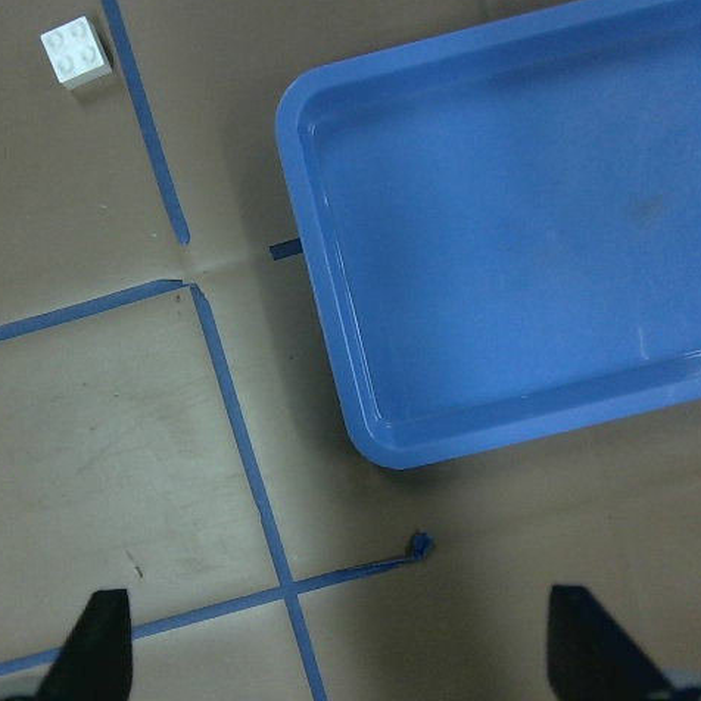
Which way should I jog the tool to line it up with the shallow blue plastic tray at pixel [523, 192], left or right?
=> Right
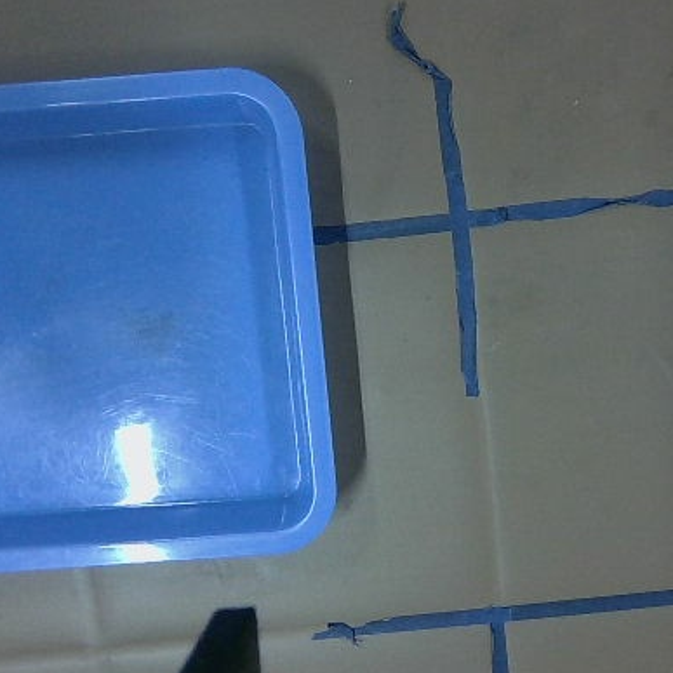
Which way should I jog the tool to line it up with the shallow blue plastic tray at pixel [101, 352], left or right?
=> Left
